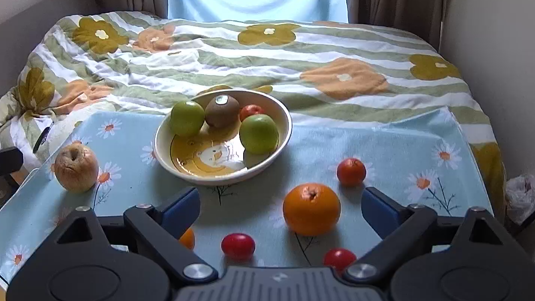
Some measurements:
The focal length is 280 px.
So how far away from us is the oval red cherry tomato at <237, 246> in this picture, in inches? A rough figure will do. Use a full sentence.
The oval red cherry tomato at <237, 246> sits 10 inches from the camera.
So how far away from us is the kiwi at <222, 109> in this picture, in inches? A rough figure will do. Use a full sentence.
The kiwi at <222, 109> sits 17 inches from the camera.
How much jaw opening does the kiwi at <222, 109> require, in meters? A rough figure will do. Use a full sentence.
The true width of the kiwi at <222, 109> is 0.05 meters.
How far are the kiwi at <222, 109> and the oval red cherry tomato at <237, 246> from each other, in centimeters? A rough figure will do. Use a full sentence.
Between the kiwi at <222, 109> and the oval red cherry tomato at <237, 246>, the distance is 22 centimeters.
